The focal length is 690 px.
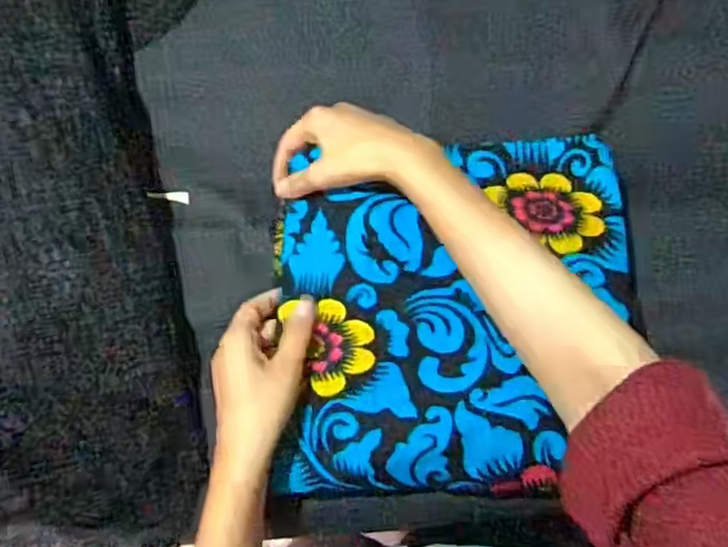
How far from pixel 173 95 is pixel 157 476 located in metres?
0.34

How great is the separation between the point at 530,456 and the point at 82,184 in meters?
0.36

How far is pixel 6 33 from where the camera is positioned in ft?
1.59

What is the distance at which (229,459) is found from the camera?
0.43 meters

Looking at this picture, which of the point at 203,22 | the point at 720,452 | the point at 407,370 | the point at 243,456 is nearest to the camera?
the point at 720,452

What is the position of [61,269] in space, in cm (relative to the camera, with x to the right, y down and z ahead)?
(-21.1, -0.3, 47.9)

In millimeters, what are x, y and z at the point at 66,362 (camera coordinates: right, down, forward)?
(-204, 61, 470)

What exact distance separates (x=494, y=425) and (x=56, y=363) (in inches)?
11.76

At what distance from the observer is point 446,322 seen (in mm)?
488

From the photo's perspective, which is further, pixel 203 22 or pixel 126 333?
pixel 203 22

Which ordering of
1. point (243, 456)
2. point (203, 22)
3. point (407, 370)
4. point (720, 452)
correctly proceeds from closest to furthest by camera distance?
point (720, 452) → point (243, 456) → point (407, 370) → point (203, 22)

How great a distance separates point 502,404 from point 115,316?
0.906 feet

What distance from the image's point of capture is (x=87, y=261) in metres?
0.49

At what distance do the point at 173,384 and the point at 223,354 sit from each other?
6.5 centimetres

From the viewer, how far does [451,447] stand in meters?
0.45

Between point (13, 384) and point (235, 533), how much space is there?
17.8 cm

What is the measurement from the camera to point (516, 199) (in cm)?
52.1

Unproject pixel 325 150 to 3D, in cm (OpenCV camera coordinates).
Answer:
(-2.9, -9.2, 51.7)

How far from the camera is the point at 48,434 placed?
45.8 cm

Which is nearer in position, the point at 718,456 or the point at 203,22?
the point at 718,456

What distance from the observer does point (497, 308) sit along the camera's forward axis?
1.467 ft

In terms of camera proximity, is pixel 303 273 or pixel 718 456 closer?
pixel 718 456

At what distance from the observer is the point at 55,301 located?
0.47 m
